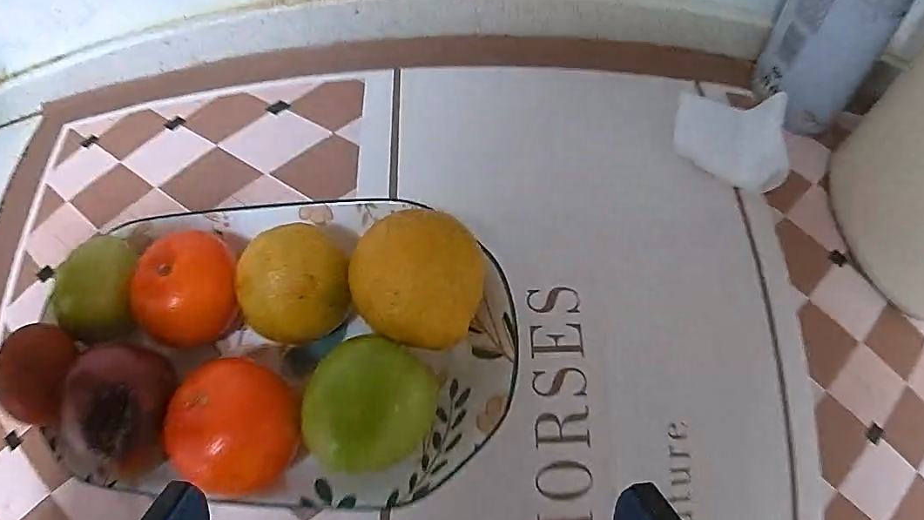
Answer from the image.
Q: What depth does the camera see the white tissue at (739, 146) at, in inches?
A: 11.4 inches
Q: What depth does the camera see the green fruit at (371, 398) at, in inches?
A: 8.3 inches
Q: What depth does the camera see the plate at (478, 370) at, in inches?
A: 9.9 inches
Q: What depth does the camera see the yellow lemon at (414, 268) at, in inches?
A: 8.6 inches
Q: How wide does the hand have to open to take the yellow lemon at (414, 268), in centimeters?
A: 5.7 centimeters
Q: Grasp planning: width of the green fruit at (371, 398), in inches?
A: 2.0 inches
